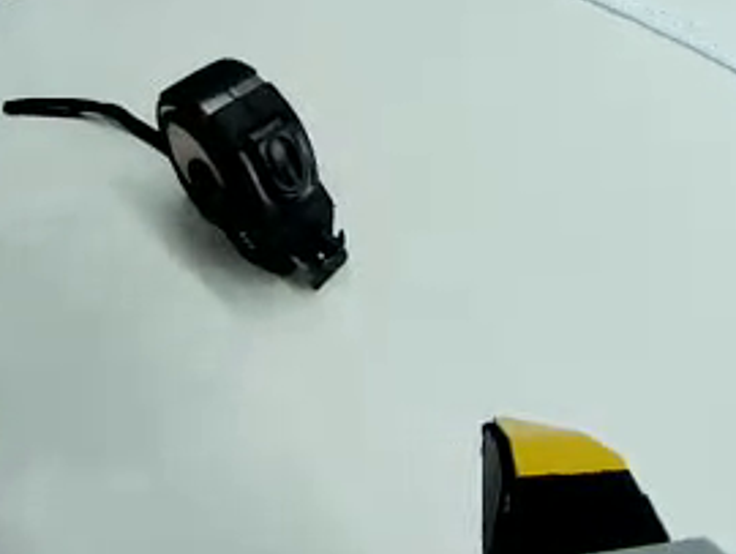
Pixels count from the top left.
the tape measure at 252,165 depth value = 9.5 in
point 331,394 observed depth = 9.8 in
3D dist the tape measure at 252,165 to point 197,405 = 4.2 in
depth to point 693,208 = 12.3 in
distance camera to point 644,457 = 9.2 in
